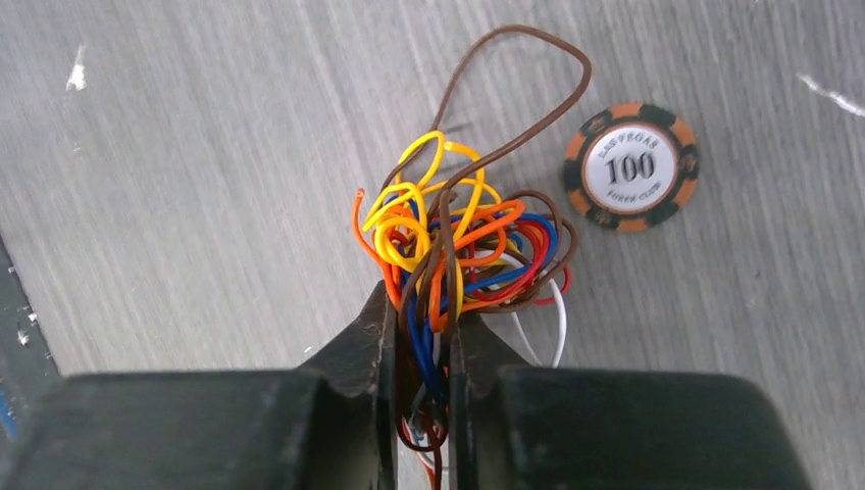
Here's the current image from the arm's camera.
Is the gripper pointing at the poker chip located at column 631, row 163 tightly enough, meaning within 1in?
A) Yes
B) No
B
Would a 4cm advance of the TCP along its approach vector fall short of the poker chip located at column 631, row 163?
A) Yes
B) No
B
